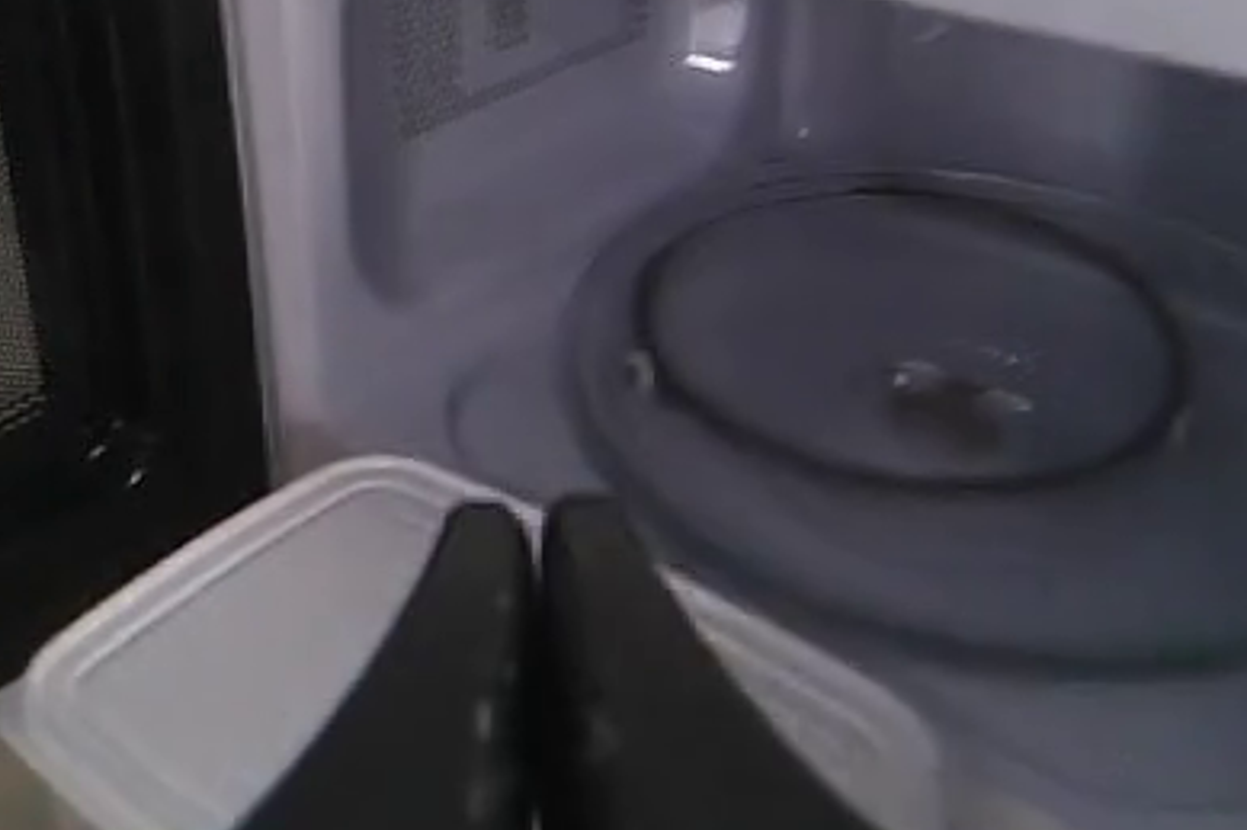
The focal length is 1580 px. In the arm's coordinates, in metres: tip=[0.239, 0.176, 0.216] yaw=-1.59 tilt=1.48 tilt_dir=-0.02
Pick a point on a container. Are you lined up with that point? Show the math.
Container: pixel (206, 674)
Going straight down, the gripper lands: below the image
Error right in the image ≈ -0.070 m
Error up in the image ≈ 0.183 m
Image right, in the arm's axes = (cos(yaw), sin(yaw)) = (cos(-1.59), sin(-1.59)) = (-0.019, -1.000)
Image up, in the arm's axes = (-sin(yaw), cos(yaw)) = (1.000, -0.019)
Move = error right · image right + error up · image up = -0.070 · (-0.019, -1.000) + 0.183 · (1.000, -0.019) = (0.184, 0.067) m
Goal = tip + move = (0.239, 0.176) + (0.184, 0.067) = (0.423, 0.243) m
Distance to move = √(0.184² + 0.067²) = 0.196 m
Lined up (within 0.02 m)? 0.196 ≥ 0.02, so no
